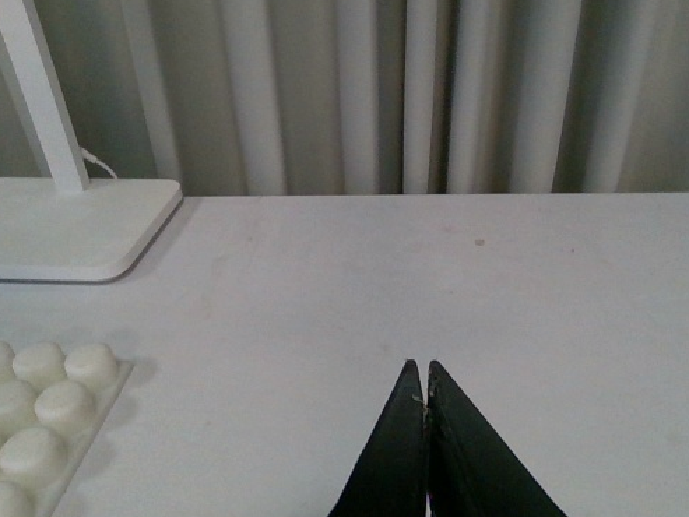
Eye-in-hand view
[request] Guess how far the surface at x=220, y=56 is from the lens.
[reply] About 54.3 centimeters from the camera.
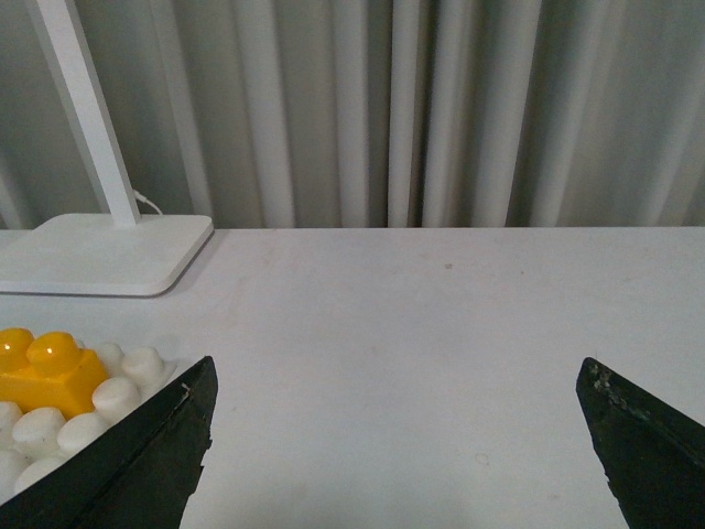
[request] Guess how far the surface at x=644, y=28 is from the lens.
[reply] About 48.4 centimeters from the camera.
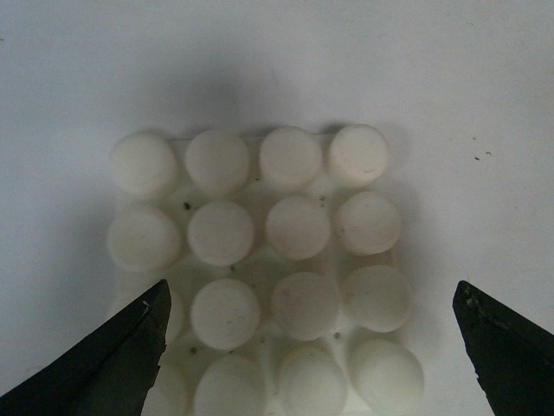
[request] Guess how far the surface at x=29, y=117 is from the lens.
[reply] About 16.9 centimeters from the camera.
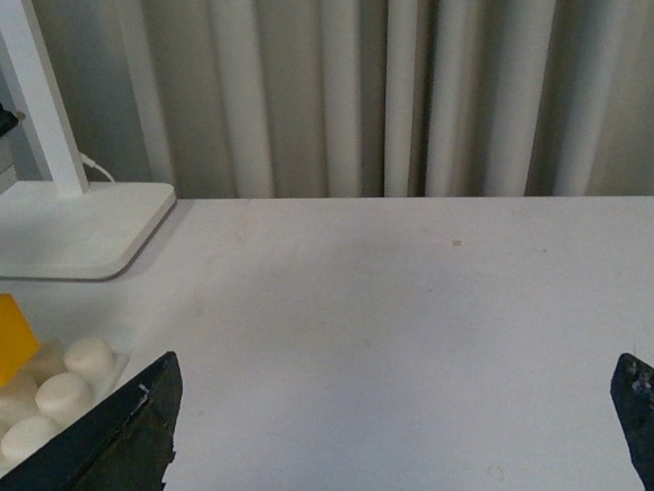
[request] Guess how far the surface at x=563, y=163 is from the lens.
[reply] About 55.3 centimeters from the camera.
